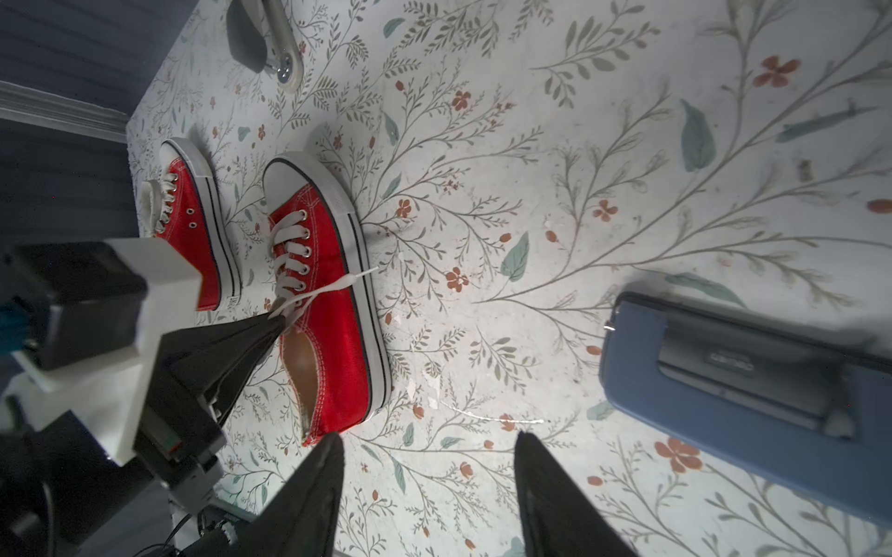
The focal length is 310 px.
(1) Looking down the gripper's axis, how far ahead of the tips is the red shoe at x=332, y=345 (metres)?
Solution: 0.145 metres
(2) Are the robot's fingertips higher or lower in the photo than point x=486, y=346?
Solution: lower
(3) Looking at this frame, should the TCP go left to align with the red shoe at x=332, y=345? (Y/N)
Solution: Y
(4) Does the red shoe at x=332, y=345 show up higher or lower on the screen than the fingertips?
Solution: higher
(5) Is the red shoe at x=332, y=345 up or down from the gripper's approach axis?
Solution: down
